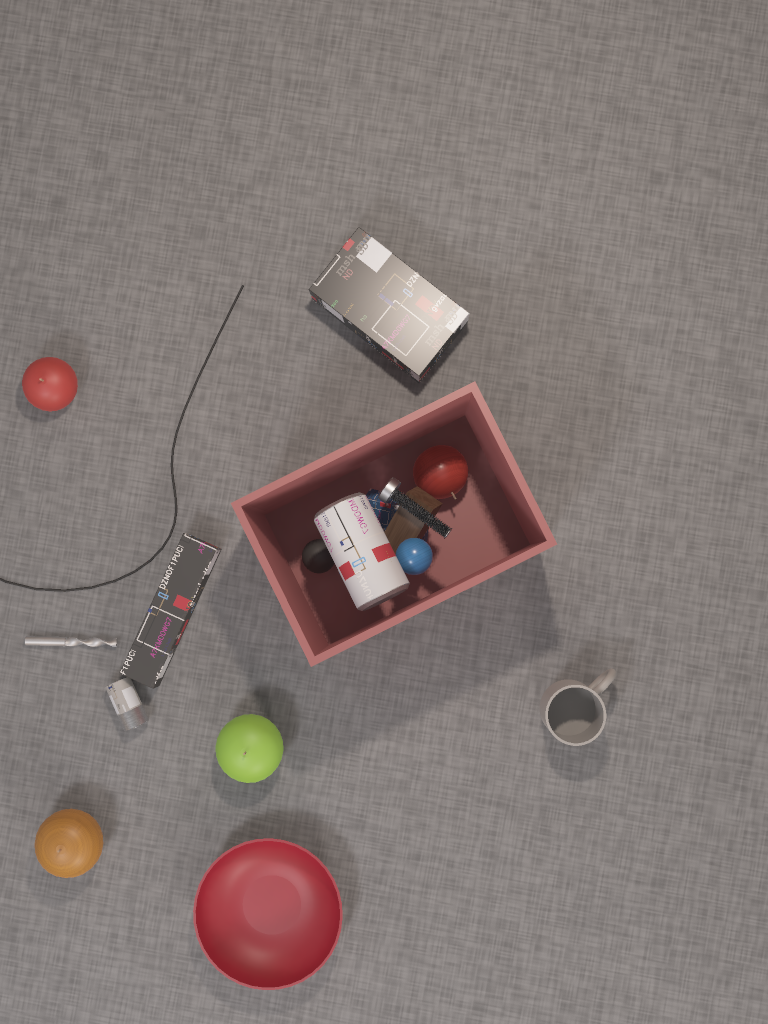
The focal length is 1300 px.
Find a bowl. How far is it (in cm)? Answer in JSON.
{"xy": [267, 914], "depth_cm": 162.2}
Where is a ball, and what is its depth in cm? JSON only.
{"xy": [317, 556], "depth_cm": 159.9}
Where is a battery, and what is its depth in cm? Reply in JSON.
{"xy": [127, 703], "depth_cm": 161.0}
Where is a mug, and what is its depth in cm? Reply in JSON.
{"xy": [575, 709], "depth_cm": 162.2}
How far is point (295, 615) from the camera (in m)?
1.432
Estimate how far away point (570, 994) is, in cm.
161.1
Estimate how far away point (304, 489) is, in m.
1.578
